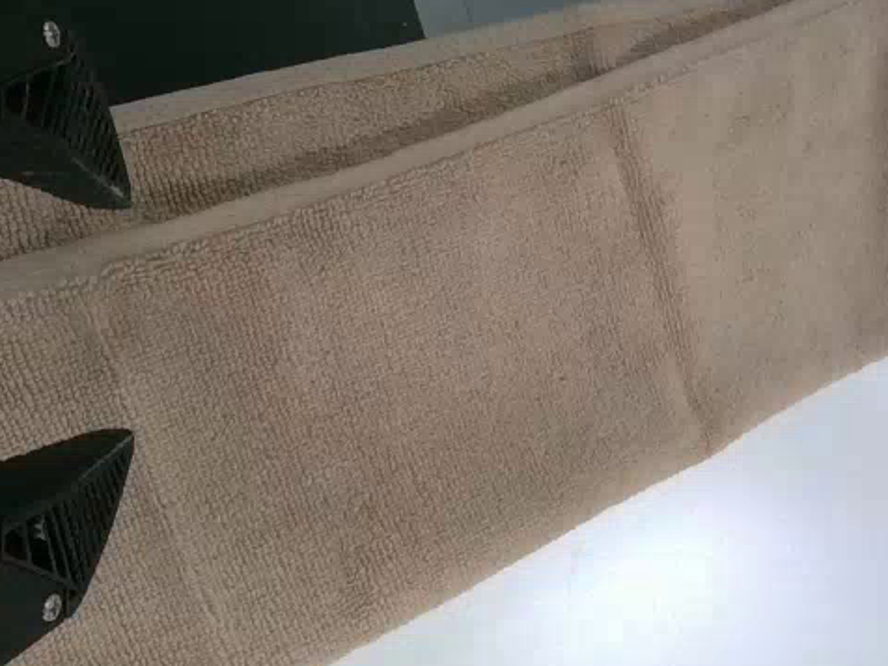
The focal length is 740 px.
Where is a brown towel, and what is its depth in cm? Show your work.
Location: (390, 368)
Edges: (311, 175), (443, 599)
Apparent size = √((443 − 311)² + (599 − 175)²) = 444 px
Actual size ≈ 14.8 cm
Depth = focal length × actual size ÷ apparent size = 740 × 14.8 ÷ 444 = 24.7 cm
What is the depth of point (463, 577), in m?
0.25
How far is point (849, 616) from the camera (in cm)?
34.6
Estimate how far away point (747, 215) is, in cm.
29.6
